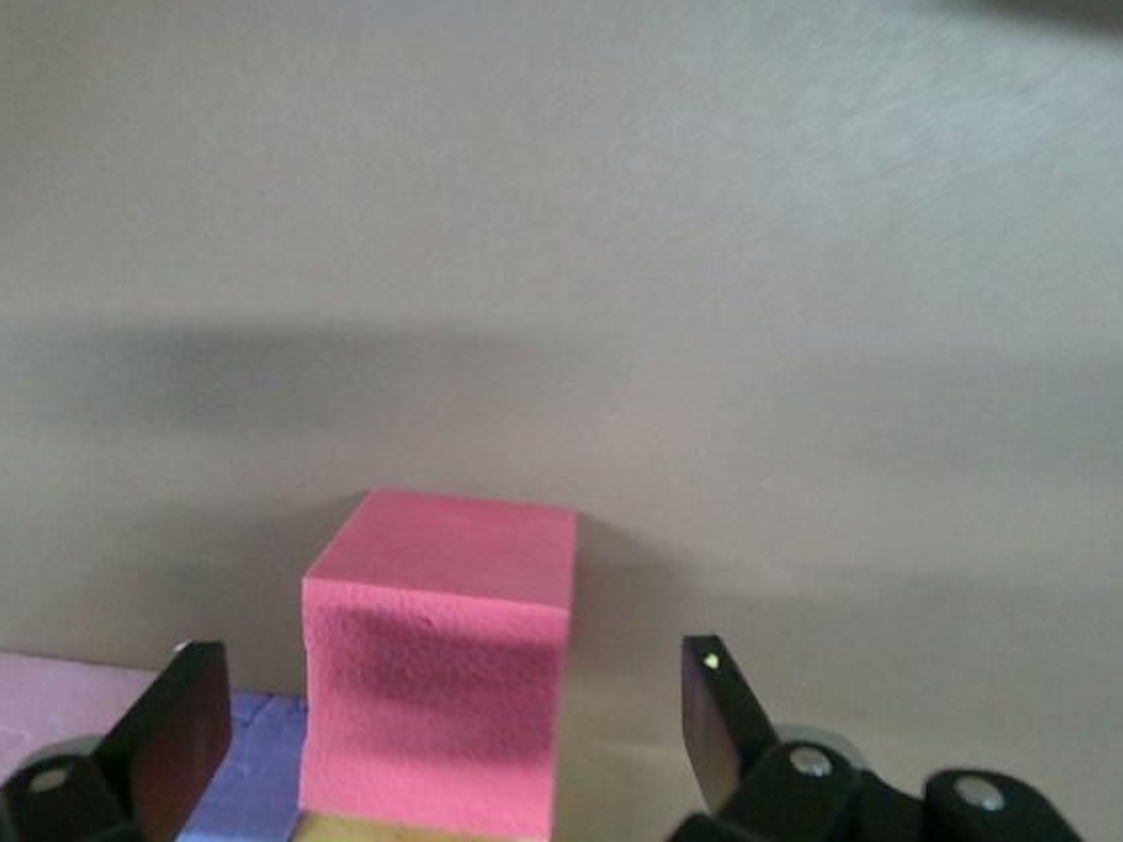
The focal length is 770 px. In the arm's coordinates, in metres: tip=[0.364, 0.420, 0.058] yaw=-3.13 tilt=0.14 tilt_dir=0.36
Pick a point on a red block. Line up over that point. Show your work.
Red block: pixel (439, 594)
Spot straight below the gripper: (457, 647)
Error right in the picture ≈ -0.004 m
Error up in the picture ≈ 0.012 m
Picture right, in the arm's axes = (cos(yaw), sin(yaw)) = (cos(-3.13), sin(-3.13)) = (-1.000, -0.012)
Picture up, in the arm's axes = (-sin(yaw), cos(yaw)) = (0.012, -1.000)
Move = error right * picture right + error up * picture up = -0.004 * (-1.000, -0.012) + 0.012 * (0.012, -1.000) = (0.004, -0.012) m
Target = tip + move = (0.364, 0.420) + (0.004, -0.012) = (0.368, 0.408) m
Distance to move = sqrt(0.004^2 + (-0.012)^2) = 0.013 m
Already lined up (within 0.02 m)? 0.013 < 0.02, so yes
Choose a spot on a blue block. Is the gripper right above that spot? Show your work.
Blue block: pixel (249, 801)
Spot straight below the gripper: (457, 647)
Error right in the picture ≈ -0.060 m
Error up in the picture ≈ -0.057 m
Picture right, in the arm's axes = (cos(yaw), sin(yaw)) = (cos(-3.13), sin(-3.13)) = (-1.000, -0.012)
Picture up, in the arm's axes = (-sin(yaw), cos(yaw)) = (0.012, -1.000)
Move = error right * picture right + error up * picture up = -0.060 * (-1.000, -0.012) + (-0.057) * (0.012, -1.000) = (0.059, 0.058) m
Target = tip + move = (0.364, 0.420) + (0.059, 0.058) = (0.423, 0.478) m
Distance to move = sqrt(0.059^2 + 0.058^2) = 0.083 m
Lined up (within 0.02 m)? 0.083 >= 0.02, so no
